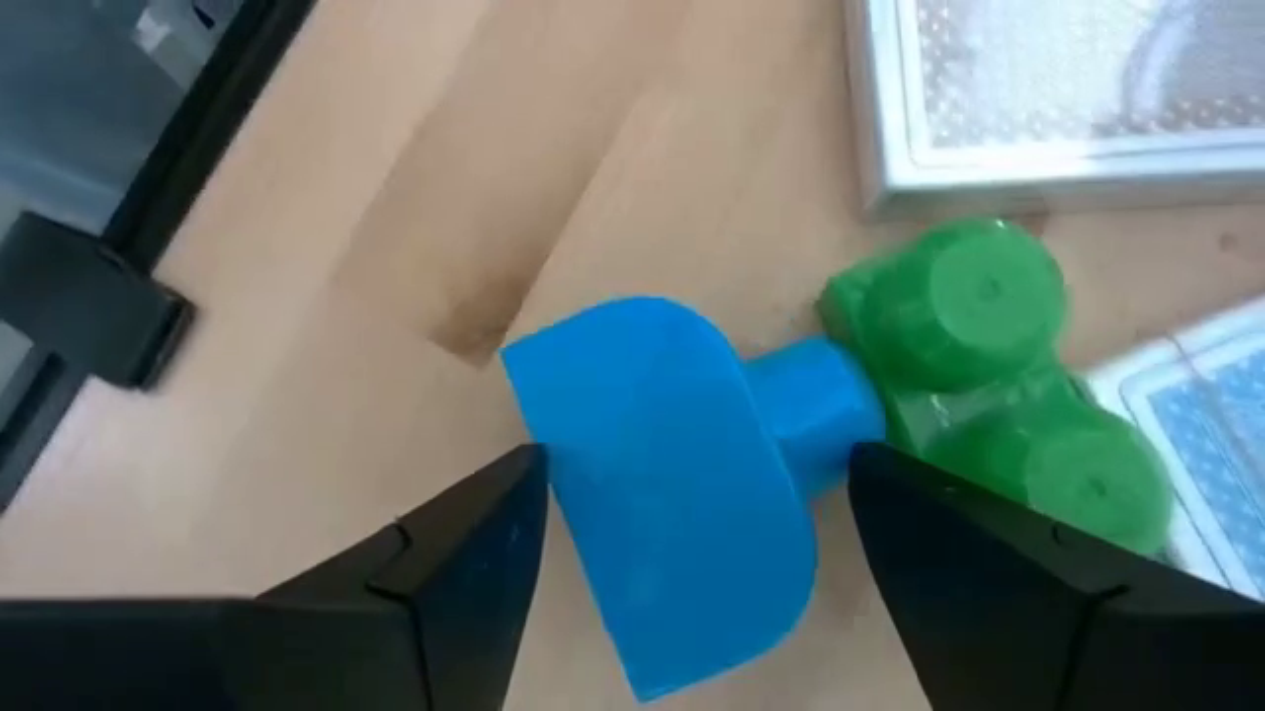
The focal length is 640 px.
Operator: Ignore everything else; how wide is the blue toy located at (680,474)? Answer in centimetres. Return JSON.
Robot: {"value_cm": 5.7}
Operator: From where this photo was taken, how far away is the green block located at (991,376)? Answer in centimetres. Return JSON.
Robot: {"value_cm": 10.0}
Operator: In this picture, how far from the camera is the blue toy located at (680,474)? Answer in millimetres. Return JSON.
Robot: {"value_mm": 105}
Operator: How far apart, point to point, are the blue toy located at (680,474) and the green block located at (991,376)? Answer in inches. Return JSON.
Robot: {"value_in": 2.0}
